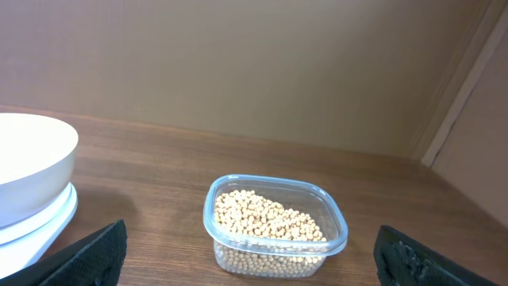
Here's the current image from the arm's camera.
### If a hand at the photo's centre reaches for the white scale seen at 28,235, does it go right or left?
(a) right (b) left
(b) left

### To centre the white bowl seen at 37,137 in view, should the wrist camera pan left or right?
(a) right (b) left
(b) left

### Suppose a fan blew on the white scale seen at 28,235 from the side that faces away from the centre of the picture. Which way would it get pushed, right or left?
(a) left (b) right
(b) right

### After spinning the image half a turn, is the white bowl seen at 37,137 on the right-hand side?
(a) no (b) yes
(b) yes

